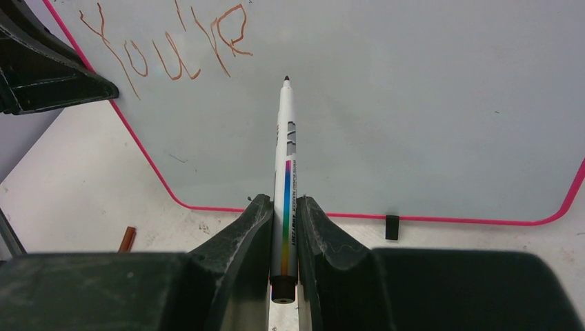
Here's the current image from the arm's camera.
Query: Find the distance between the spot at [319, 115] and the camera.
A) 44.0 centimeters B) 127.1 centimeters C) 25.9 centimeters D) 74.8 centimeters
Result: C) 25.9 centimeters
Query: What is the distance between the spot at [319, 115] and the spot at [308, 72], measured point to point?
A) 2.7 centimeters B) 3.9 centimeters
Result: B) 3.9 centimeters
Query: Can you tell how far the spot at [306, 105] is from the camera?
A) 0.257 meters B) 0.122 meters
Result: A) 0.257 meters
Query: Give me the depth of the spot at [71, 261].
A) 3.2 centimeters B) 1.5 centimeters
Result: A) 3.2 centimeters
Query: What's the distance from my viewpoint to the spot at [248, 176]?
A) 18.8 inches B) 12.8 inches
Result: B) 12.8 inches
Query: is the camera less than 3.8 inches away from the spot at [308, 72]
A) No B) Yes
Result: A) No
